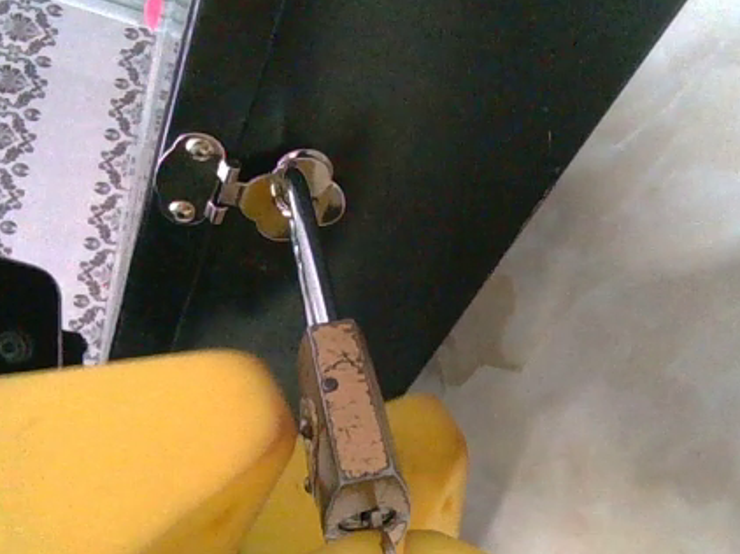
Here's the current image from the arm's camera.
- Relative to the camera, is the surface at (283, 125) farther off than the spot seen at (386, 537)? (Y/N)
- Y.
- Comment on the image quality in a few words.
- Grainy and somewhat soft.
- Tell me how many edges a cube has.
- A cube has 12 edges.
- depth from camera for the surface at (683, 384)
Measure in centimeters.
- 11.5 cm.
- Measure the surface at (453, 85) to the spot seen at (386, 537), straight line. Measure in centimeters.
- 8.7 cm.
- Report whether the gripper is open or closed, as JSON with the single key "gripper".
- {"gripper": "closed"}
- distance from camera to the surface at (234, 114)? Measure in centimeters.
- 13.3 cm.
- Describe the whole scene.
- A worn padlock with a metal shackle hangs from a shiny hasp on a dark, flat-sided object. Yellow gripper fingers are around the lock's body. A pale, marbled-looking surface is on the right, and a white surface with a dark ornate pattern is at the upper left.
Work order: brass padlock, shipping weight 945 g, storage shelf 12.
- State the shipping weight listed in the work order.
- The listed shipping weight is 945 g.
